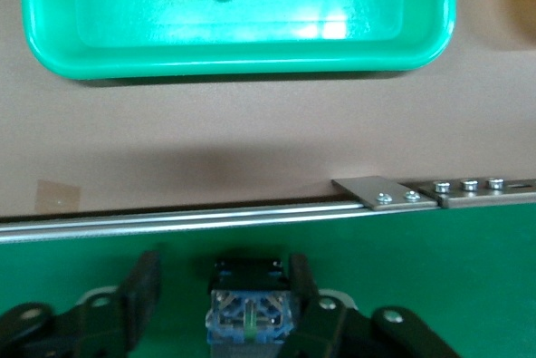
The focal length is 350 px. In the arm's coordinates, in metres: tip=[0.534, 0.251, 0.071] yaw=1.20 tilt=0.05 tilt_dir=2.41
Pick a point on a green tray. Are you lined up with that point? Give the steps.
Green tray: pixel (120, 0)
Going straight down, the gripper lands at: (225, 270)
Gap right in the image ≈ -0.067 m
Gap up in the image ≈ 0.147 m
Image right, in the arm's axes = (cos(yaw), sin(yaw)) = (cos(1.20), sin(1.20)) = (0.362, 0.932)
Image up, in the arm's axes = (-sin(yaw), cos(yaw)) = (-0.932, 0.362)
Move = gap right * image right + gap up * image up = -0.067 * (0.362, 0.932) + 0.147 * (-0.932, 0.362) = (-0.161, -0.009) m
New position = tip + move = (0.534, 0.251) + (-0.161, -0.009) = (0.373, 0.242) m
Distance to move = sqrt((-0.161)^2 + (-0.009)^2) = 0.161 m
Lined up (within 0.02 m)? 0.161 >= 0.02, so no
